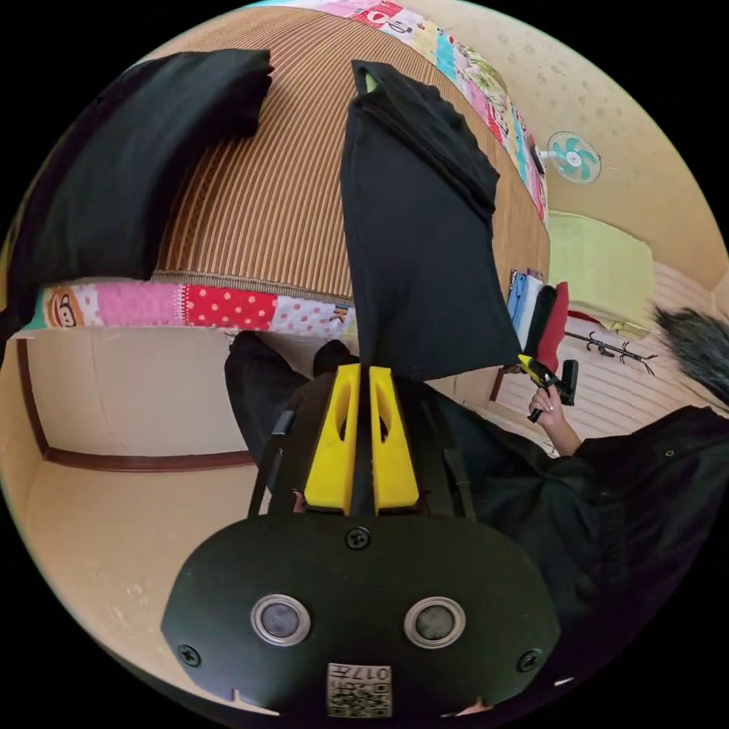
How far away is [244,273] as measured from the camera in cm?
20.3

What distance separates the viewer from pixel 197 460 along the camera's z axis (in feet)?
2.20

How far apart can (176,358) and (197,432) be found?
307 mm

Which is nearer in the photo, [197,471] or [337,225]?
[337,225]

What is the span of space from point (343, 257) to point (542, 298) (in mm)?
779

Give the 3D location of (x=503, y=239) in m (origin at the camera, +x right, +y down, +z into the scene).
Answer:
(0.471, -0.455, 0.566)

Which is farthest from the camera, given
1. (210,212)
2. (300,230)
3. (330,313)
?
(330,313)

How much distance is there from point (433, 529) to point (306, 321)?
0.29 m

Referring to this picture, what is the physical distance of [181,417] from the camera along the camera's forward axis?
1.995 ft

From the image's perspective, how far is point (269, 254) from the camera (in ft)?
0.69

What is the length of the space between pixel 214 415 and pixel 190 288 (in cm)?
70.2

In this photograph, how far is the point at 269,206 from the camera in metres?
0.19

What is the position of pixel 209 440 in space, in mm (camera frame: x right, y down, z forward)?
(-640, 278, 702)

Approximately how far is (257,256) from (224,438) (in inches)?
32.13

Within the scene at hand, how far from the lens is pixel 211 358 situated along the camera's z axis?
62.3cm

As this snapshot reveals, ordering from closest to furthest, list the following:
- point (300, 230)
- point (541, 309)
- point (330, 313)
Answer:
1. point (300, 230)
2. point (330, 313)
3. point (541, 309)

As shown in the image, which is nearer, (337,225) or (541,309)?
(337,225)

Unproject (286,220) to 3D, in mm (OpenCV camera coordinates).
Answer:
(-97, -181, 208)

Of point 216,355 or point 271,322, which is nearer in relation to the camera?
point 271,322

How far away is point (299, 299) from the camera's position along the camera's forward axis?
0.842ft

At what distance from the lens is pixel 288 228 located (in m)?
0.21

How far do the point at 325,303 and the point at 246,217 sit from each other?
152 millimetres

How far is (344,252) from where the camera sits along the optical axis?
265 mm
